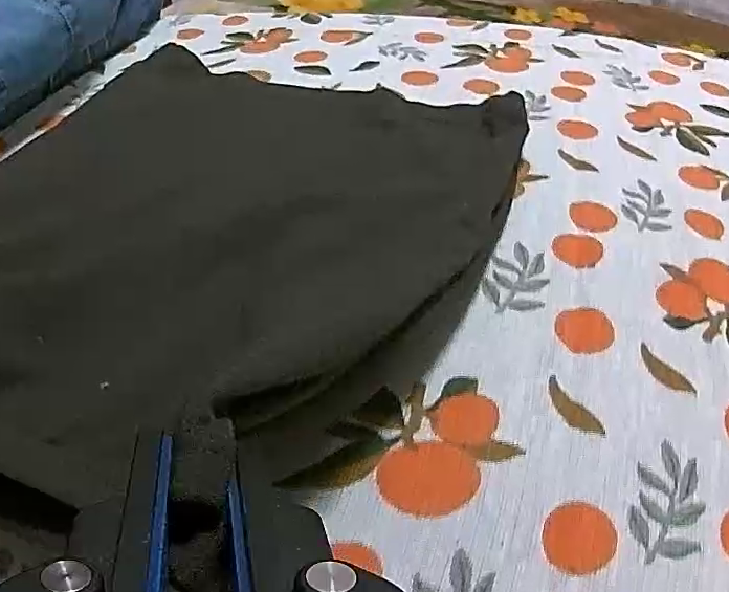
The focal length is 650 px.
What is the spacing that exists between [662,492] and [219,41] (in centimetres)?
41.4

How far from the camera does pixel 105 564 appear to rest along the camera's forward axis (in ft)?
0.253

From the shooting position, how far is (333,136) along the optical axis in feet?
0.956

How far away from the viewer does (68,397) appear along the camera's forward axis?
170mm

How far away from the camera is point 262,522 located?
0.093m

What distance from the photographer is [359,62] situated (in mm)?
397

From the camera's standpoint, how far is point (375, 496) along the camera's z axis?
0.568 feet

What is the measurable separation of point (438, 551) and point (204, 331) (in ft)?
0.309

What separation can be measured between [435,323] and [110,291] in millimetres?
108

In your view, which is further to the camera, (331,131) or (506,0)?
(506,0)

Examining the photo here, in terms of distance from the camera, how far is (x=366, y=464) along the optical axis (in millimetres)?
181

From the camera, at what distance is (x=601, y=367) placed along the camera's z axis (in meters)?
0.205

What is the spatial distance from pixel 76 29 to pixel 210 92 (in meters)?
0.113

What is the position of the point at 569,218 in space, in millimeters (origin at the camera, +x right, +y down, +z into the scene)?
(86, -31, 264)

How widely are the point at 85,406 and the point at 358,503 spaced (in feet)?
0.263

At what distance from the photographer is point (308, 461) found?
0.175 m

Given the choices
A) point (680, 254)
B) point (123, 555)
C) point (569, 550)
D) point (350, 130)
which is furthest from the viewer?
point (350, 130)

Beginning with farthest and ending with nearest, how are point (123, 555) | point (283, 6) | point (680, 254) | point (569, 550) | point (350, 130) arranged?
1. point (283, 6)
2. point (350, 130)
3. point (680, 254)
4. point (569, 550)
5. point (123, 555)

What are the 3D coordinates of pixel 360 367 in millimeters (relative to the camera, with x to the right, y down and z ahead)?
(-1, 21, 200)

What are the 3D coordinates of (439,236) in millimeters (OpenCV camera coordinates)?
(28, -21, 239)

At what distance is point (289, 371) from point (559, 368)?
0.090 meters

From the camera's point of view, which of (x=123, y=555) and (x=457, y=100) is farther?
(x=457, y=100)

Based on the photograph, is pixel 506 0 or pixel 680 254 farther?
pixel 506 0
